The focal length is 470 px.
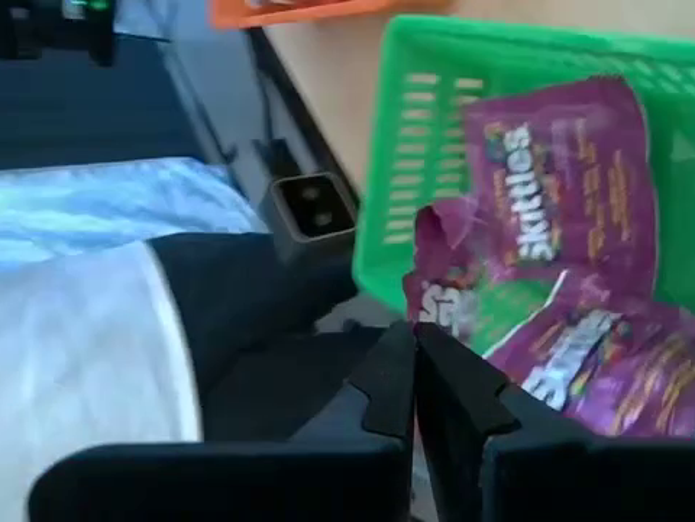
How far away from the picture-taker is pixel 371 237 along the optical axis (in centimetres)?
21.0

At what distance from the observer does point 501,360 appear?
0.536 ft

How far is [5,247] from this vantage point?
5.942 feet

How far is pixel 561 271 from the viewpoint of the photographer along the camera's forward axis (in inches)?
6.68

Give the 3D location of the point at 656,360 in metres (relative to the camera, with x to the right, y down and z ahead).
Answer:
(0.095, 0.031, 0.138)

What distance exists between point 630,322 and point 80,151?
2.346 metres

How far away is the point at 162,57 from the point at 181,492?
2.871m

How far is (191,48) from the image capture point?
238.9 cm

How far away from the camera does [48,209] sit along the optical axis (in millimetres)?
1932

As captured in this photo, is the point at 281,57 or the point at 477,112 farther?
the point at 281,57

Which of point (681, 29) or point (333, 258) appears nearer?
point (681, 29)

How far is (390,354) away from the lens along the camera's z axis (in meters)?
0.085

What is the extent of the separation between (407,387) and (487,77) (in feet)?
0.551

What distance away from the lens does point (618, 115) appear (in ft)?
0.484

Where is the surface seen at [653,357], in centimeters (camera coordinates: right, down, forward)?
(9.5, 3.0, 14.0)

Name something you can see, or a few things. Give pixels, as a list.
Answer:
- purple candy packet [446,296]

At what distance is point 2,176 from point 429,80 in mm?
2210

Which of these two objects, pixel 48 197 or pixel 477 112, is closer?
pixel 477 112
